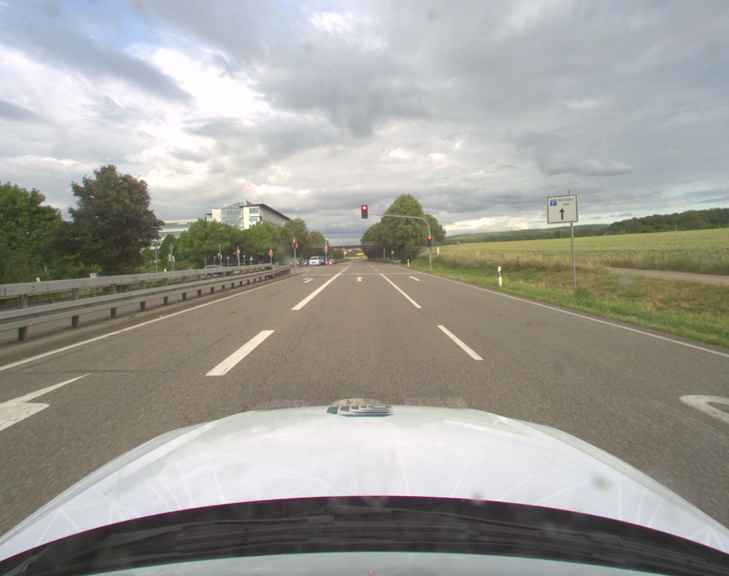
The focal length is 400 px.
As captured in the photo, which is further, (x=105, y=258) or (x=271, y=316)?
(x=105, y=258)

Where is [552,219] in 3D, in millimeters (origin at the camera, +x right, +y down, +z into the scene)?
(6715, -2453, 14254)

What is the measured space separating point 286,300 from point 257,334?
649 cm

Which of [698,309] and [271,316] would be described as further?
[698,309]

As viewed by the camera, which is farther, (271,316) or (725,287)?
(725,287)

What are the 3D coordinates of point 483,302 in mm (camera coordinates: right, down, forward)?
(3677, 436, 12506)

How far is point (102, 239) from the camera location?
2838 centimetres

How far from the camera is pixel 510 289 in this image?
1692 cm

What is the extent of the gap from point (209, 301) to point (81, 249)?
71.5 feet

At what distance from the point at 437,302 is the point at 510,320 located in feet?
12.6

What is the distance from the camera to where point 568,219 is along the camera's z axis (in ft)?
46.0

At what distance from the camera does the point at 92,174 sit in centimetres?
2821

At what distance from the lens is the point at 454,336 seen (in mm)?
7623

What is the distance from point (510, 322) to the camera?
9.02 m

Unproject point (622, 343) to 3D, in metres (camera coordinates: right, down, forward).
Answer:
(4.26, 0.90, 6.79)

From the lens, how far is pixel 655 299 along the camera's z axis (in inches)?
506

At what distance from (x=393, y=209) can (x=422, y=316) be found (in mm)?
68372

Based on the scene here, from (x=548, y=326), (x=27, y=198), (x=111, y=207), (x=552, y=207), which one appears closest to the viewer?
(x=548, y=326)

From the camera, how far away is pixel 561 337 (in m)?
7.35

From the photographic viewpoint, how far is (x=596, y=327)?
27.2 ft

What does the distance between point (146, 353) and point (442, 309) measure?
7583mm

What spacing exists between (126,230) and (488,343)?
30.4 m

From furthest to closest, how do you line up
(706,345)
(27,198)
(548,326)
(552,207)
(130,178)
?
1. (27,198)
2. (130,178)
3. (552,207)
4. (548,326)
5. (706,345)
